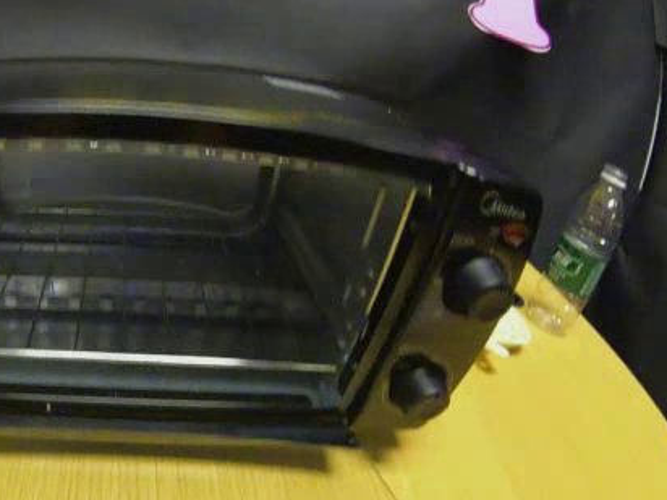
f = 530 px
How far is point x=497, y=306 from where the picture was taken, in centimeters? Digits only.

22.2

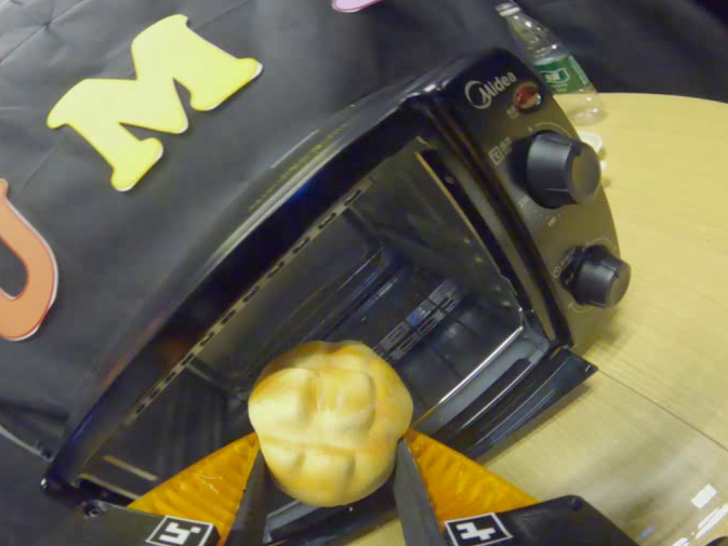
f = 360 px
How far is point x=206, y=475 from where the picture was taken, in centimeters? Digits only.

8.8

